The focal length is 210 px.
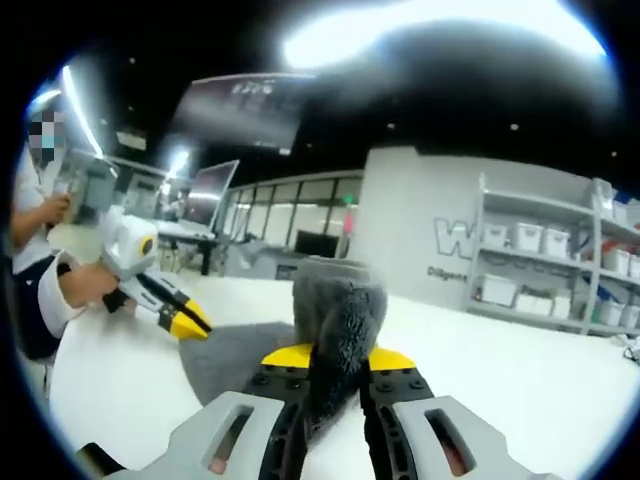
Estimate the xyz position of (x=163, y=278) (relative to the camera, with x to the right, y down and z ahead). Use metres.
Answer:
(-0.266, 0.048, 0.249)

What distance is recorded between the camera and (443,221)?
8.449 ft

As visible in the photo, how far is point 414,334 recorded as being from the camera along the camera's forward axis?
49.0cm

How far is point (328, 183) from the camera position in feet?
14.022

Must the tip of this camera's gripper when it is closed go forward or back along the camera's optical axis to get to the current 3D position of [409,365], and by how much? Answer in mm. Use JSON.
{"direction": "back", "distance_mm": 48}

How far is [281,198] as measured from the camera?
16.380ft

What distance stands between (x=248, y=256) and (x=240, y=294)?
6.658 feet

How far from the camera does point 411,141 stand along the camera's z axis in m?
2.954

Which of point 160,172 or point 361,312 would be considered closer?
point 361,312

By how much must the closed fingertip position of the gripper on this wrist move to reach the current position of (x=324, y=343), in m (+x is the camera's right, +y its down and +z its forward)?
(-0.015, -0.011, -0.037)

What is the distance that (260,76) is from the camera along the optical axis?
58.4cm

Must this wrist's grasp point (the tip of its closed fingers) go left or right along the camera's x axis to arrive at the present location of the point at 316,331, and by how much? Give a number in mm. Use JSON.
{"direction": "left", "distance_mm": 20}

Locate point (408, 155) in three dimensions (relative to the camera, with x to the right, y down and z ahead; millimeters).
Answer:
(1194, -1460, 2966)

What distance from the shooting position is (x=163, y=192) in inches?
150.70

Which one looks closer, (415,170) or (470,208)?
(470,208)

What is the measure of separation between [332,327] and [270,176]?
17.932 feet

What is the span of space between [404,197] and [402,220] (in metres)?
0.355

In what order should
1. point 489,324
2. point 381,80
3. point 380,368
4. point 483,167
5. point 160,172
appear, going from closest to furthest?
1. point 380,368
2. point 489,324
3. point 381,80
4. point 483,167
5. point 160,172

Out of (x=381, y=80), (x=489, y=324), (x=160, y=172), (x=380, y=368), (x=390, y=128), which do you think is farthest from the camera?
(x=160, y=172)

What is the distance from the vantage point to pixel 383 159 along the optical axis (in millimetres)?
3214

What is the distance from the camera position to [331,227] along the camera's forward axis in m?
4.058

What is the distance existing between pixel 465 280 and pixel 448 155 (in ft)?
5.969

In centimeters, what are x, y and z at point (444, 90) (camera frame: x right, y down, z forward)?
(136.1, -192.2, 176.9)

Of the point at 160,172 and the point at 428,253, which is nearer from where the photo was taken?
the point at 428,253

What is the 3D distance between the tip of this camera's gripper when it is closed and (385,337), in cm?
36.4

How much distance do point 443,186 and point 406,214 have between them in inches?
27.50

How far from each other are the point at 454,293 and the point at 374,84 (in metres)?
2.881
